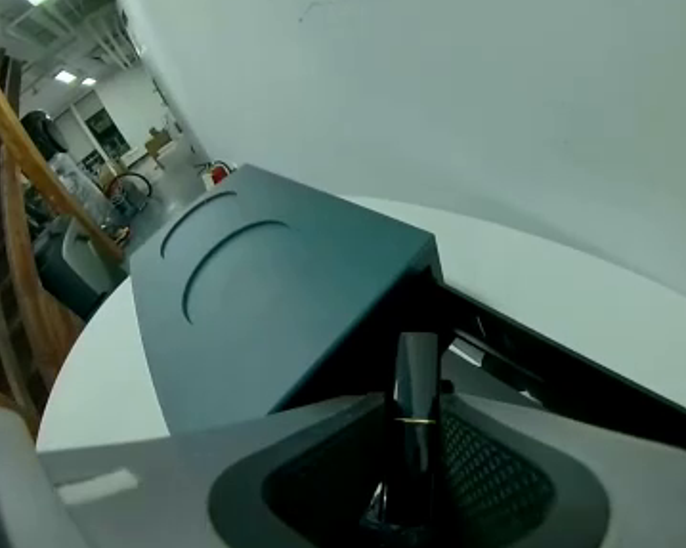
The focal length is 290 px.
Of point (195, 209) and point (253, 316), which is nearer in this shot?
point (253, 316)

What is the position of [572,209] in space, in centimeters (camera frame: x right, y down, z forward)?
(14.7, -4.2, 14.6)

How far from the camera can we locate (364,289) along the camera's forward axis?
13.1 centimetres

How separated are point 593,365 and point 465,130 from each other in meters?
0.17

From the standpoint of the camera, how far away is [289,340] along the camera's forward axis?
0.13 metres

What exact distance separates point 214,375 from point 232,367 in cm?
1.1

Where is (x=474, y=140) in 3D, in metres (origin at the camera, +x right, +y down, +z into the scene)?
(0.092, -0.098, 0.181)

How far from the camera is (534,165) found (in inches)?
5.98

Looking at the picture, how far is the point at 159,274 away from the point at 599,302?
0.32 m

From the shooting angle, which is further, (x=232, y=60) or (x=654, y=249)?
(x=232, y=60)

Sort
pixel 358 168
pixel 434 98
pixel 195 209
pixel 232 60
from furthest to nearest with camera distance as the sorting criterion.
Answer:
pixel 232 60 > pixel 358 168 > pixel 195 209 > pixel 434 98

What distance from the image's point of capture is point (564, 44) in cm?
8.8

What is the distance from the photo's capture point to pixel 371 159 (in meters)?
0.32

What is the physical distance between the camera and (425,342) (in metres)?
0.12

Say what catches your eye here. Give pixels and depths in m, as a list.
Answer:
- slim black makeup tube (415, 388): 0.114 m

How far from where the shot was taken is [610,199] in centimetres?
11.8

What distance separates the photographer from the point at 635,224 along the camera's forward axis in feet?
0.37

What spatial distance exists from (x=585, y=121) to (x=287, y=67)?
0.36 m
